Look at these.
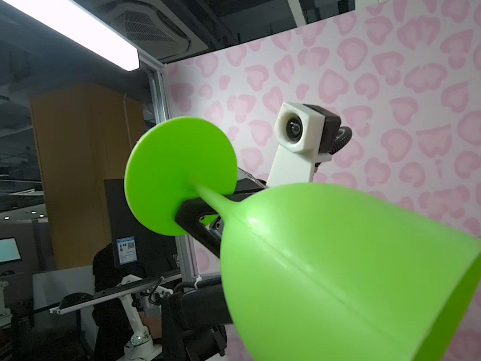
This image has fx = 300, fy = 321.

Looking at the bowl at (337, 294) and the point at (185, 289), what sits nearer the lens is the bowl at (337, 294).
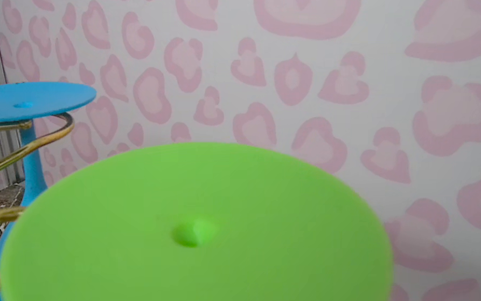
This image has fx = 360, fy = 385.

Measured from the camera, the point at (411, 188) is 0.359 m away.
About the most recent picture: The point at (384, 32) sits 0.328 m from the camera.
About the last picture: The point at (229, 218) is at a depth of 0.076 m.
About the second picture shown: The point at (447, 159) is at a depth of 0.337 m.
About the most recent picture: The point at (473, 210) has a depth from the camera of 0.340 m.
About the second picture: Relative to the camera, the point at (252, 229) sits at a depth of 0.073 m.
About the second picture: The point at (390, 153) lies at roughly 0.358 m from the camera.
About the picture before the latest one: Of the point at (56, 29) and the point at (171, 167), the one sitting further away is the point at (56, 29).
